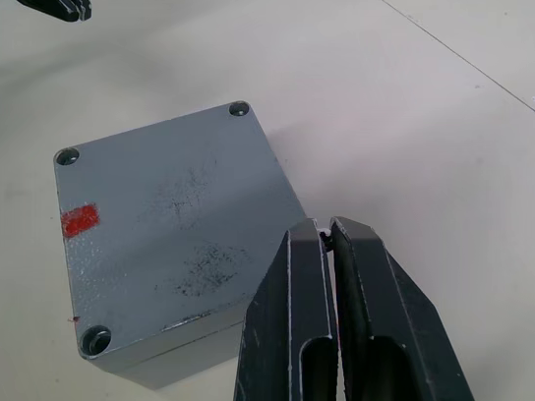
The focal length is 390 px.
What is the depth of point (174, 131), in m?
0.141
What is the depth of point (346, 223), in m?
0.100
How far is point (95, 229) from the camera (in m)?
0.118
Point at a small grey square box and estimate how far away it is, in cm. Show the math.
Pixel: (180, 206)
Edge pixels: (68, 279), (303, 215)
Size in the image = √((303 - 68)² + (279 - 215)²) = 244 px
Physical size ≈ 7.0 cm
Depth = focal length × physical size / size in the image = 390 × 7.0 / 244 = 11.2 cm
